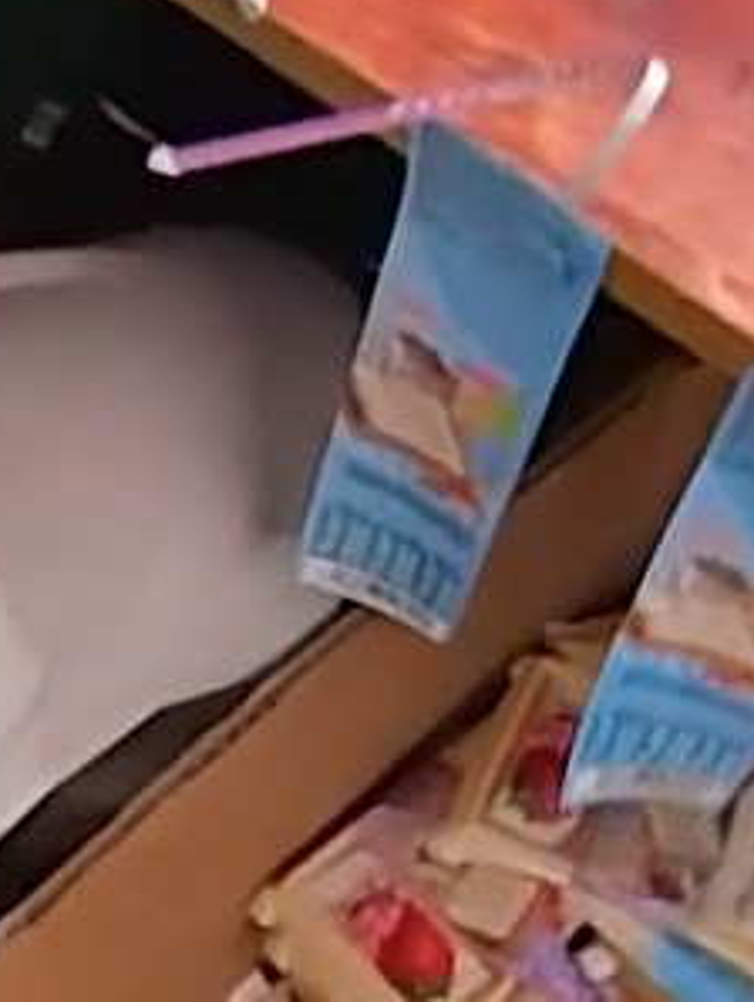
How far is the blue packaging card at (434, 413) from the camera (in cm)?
38.6
